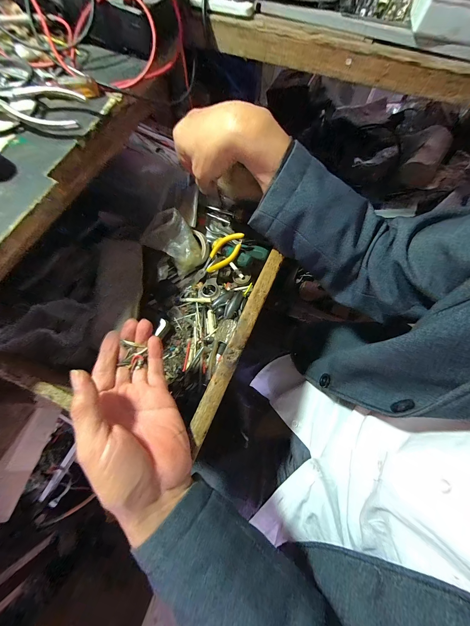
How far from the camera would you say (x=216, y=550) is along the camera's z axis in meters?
0.196

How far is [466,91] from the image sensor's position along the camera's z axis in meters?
0.285

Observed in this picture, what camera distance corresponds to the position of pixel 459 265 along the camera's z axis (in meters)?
0.217

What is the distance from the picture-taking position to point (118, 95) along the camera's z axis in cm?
26.4

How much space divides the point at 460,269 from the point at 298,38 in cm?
34.3

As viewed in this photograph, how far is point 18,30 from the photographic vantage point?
27.0 cm

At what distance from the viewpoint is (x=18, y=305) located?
1.005 feet

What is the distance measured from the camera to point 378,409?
0.840ft

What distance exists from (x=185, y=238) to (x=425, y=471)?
39.0 cm

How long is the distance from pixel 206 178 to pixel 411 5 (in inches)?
12.82

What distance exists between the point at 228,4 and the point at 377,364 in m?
0.476

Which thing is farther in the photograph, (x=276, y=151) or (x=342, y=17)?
(x=342, y=17)

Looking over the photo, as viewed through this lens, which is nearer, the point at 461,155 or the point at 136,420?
the point at 136,420

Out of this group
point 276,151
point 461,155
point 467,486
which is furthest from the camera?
point 461,155

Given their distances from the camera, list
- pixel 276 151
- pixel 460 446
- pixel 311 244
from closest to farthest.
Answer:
pixel 460 446 → pixel 276 151 → pixel 311 244

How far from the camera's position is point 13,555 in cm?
59.4

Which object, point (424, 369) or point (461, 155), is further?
point (461, 155)

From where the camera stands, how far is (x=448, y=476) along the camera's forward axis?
0.186m

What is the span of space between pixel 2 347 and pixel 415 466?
42.2 centimetres

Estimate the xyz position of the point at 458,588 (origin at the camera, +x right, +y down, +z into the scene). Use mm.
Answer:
(151, 186, 161)

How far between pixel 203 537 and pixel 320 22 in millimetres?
566

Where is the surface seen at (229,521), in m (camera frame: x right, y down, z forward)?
(-0.005, 0.190, 0.218)

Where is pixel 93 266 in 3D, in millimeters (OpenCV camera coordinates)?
(-204, -68, 344)
